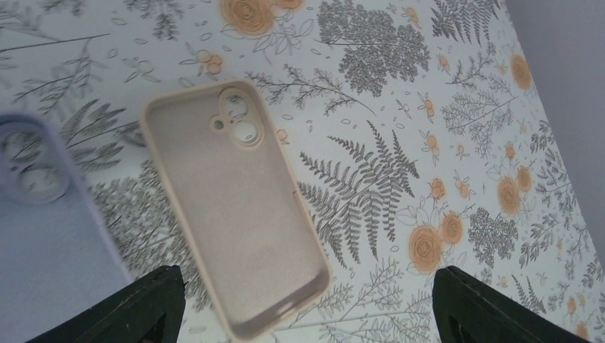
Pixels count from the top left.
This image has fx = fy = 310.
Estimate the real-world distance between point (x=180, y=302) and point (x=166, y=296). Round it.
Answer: 1 centimetre or so.
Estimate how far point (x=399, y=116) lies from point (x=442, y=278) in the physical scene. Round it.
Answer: 21 centimetres
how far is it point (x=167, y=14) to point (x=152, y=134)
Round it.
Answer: That's roughly 8 centimetres.
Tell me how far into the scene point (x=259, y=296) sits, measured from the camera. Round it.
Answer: Maybe 19 centimetres.
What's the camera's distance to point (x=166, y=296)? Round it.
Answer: Point (x=166, y=296) sits about 8 centimetres away.
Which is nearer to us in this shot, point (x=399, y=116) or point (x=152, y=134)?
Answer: Point (x=152, y=134) is closest.
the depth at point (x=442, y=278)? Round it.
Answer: Its depth is about 9 centimetres.
